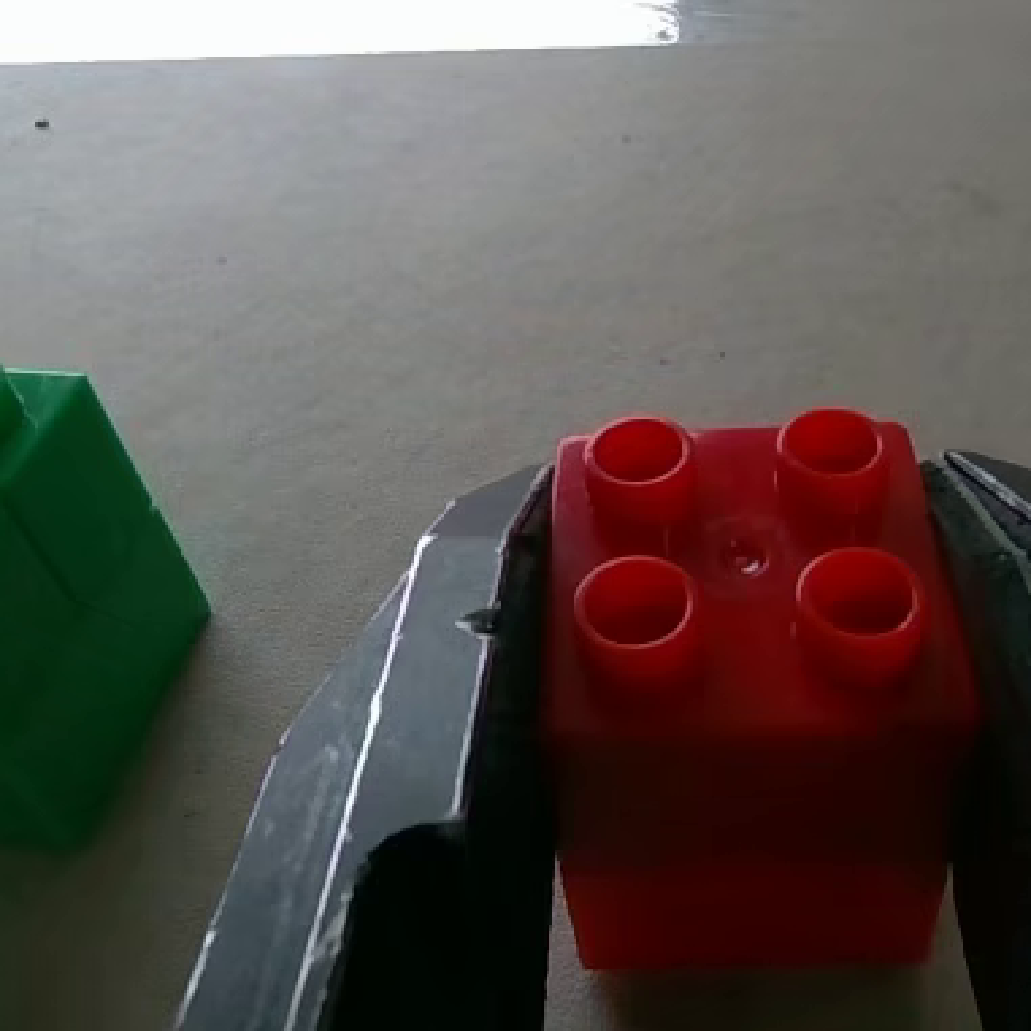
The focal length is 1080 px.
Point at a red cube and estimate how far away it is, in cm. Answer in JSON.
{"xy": [764, 710], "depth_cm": 7.1}
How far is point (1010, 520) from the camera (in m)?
0.08
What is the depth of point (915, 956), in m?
0.09
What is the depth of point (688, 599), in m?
0.07
